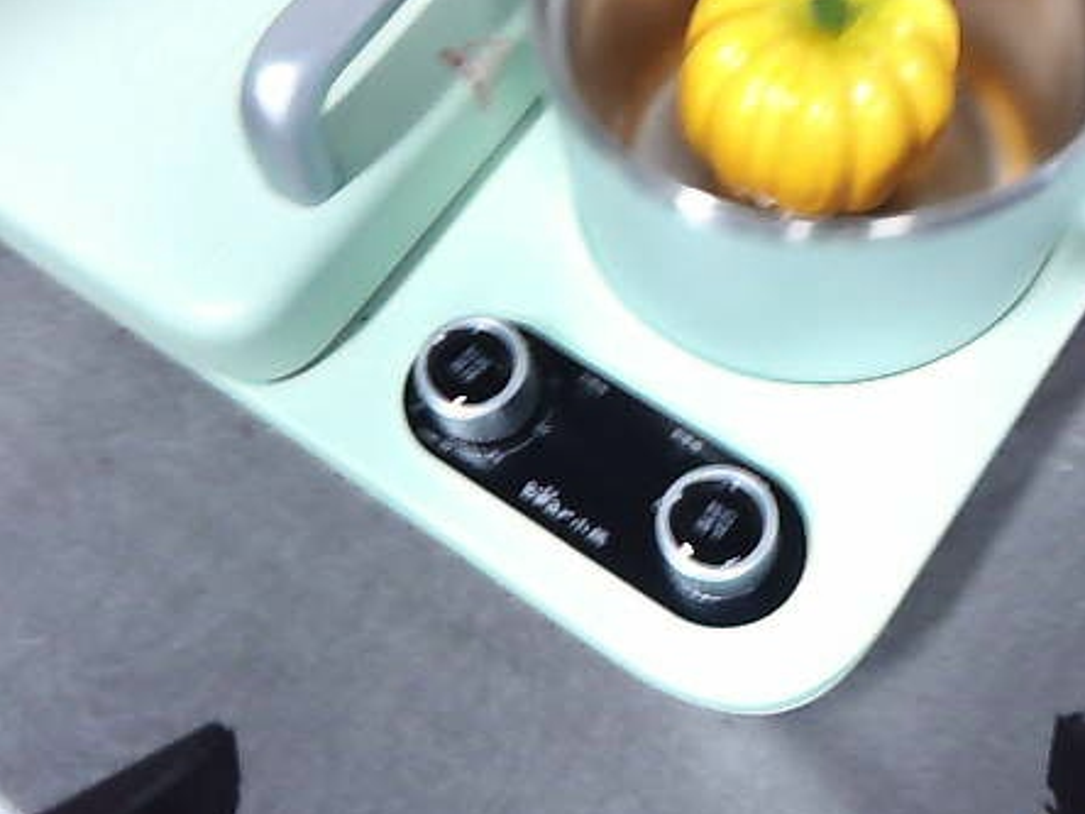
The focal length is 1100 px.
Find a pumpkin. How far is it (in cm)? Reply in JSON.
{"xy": [819, 72], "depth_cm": 30.5}
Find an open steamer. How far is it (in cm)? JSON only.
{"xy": [868, 253], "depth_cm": 25.9}
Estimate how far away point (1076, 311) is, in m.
0.331
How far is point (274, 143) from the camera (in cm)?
30.7
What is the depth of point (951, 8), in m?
0.319
